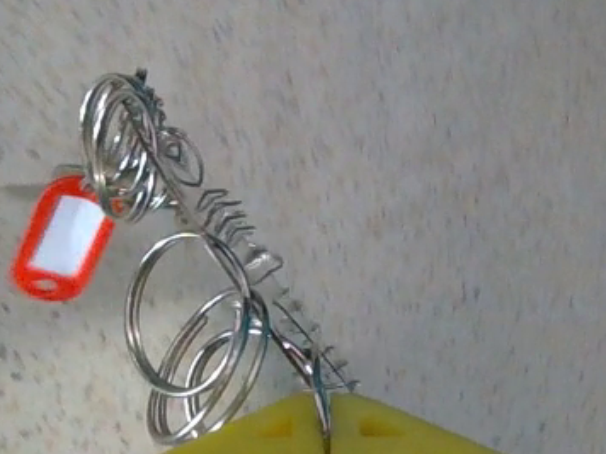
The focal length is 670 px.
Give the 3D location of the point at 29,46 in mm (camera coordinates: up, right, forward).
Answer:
(69, -105, 253)

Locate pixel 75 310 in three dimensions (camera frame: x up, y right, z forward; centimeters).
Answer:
(-3.0, -8.3, 24.7)

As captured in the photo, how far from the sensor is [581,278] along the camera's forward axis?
1.243 ft

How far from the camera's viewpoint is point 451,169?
1.132 feet

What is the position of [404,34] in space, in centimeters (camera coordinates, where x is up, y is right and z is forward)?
(10.2, 5.4, 34.5)

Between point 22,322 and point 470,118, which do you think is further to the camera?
point 470,118

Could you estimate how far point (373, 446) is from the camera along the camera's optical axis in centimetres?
7.6

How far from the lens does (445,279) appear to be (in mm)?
331

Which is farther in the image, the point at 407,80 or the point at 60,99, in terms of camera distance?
the point at 407,80

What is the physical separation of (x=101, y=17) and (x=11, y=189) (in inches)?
3.13

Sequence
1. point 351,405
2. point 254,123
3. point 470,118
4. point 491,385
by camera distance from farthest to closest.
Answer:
point 470,118 → point 491,385 → point 254,123 → point 351,405

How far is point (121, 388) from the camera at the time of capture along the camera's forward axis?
0.823ft

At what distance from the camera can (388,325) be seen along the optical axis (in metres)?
0.31

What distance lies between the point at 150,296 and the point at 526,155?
0.23 meters

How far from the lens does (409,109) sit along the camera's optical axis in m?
0.34

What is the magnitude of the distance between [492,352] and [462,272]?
0.142 ft

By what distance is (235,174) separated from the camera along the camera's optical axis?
0.938ft

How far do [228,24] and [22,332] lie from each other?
0.507 feet

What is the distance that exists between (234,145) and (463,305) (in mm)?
141

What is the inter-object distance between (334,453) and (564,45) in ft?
1.29

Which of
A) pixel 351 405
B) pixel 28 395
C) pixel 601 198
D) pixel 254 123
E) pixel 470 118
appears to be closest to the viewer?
pixel 351 405

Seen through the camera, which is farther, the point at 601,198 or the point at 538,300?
the point at 601,198

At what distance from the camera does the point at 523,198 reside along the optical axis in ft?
1.20
